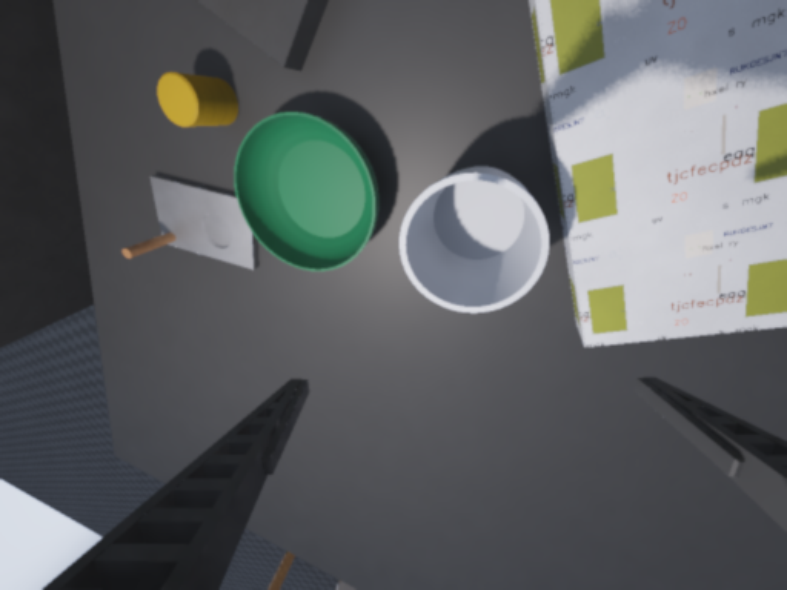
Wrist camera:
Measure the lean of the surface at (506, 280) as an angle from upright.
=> 4°
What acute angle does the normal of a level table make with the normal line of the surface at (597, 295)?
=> 0°
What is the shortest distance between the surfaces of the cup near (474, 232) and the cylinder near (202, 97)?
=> 6 inches
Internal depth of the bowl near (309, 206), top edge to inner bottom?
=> 1 inch
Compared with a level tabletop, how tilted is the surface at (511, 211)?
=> 0°
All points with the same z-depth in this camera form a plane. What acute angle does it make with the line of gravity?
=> 58°
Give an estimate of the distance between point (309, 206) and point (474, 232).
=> 5 inches
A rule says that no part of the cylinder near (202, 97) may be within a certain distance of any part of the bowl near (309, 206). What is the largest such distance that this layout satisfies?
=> 1 inch
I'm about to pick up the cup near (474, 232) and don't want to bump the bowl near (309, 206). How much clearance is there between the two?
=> 1 inch
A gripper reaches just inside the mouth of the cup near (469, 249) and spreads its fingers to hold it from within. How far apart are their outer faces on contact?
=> 3 inches
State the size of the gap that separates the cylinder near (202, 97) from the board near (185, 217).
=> 2 inches
